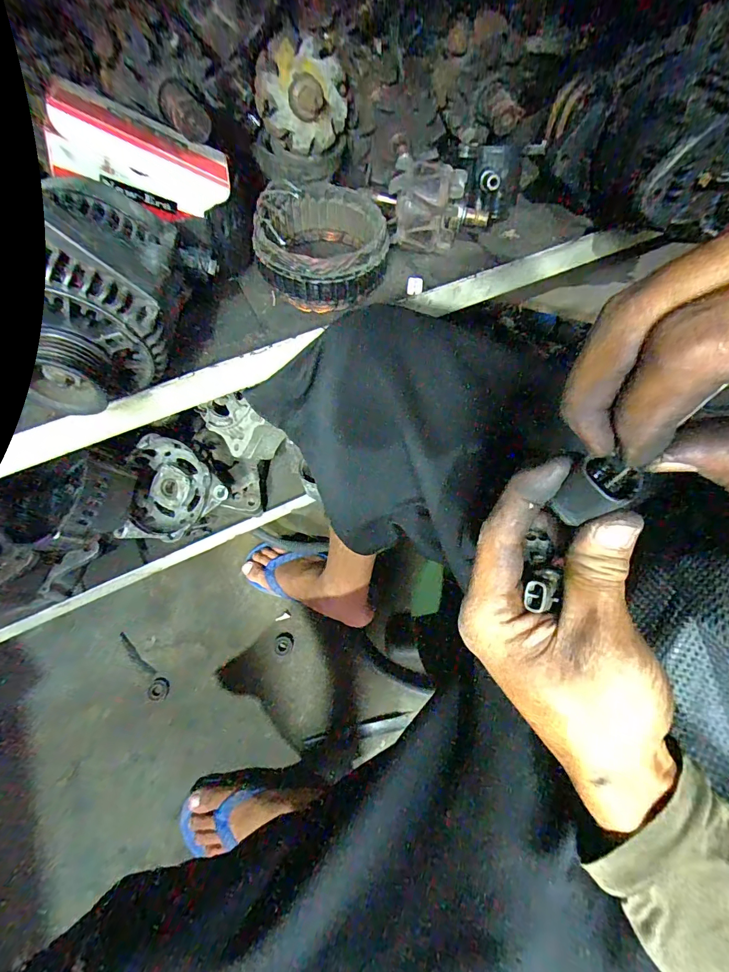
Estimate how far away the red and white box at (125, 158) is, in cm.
34.1
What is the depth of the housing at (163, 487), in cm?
56.9
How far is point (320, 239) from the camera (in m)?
0.38
